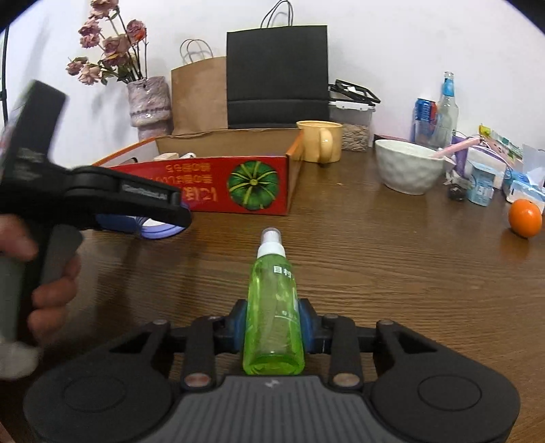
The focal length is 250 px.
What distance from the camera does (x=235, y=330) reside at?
0.10 m

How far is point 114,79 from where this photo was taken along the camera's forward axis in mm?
652

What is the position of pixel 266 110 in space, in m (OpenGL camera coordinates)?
(-0.019, 0.332, -0.555)

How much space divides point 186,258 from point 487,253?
0.34 m

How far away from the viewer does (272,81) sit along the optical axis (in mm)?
513

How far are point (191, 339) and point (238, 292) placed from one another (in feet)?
0.38

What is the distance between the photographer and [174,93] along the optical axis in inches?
24.67

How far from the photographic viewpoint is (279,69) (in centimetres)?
49.3

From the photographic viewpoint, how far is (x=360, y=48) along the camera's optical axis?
49.8cm

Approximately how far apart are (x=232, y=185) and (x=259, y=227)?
0.06 m

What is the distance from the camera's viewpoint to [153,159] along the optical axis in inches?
17.47

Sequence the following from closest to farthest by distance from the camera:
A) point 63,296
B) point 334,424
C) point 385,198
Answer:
point 334,424, point 63,296, point 385,198

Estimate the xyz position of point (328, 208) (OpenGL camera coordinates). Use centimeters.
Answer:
(6.8, 4.7, -30.8)

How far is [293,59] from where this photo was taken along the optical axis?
47.1 centimetres

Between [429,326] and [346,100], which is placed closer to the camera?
[429,326]

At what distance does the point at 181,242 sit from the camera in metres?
0.25

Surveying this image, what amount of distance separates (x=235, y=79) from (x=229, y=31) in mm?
205

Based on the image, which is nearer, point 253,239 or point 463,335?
point 463,335

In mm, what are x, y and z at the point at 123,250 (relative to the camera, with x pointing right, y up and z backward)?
(-165, -5, -244)

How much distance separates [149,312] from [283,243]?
0.14 meters

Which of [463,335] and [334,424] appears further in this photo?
[463,335]

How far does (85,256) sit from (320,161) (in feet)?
1.34

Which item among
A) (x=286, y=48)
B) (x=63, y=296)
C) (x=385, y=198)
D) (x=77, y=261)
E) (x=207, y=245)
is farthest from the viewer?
(x=286, y=48)
